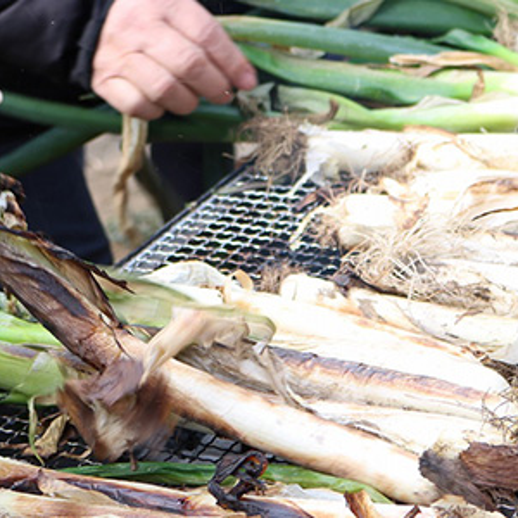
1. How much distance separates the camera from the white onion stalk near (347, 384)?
about 88.6 cm
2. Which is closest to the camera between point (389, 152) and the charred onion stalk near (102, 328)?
the charred onion stalk near (102, 328)
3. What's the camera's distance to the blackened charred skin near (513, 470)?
about 78.4 cm
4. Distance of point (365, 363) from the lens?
about 90.3 cm
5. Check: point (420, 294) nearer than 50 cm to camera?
no
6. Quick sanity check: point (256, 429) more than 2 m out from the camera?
no
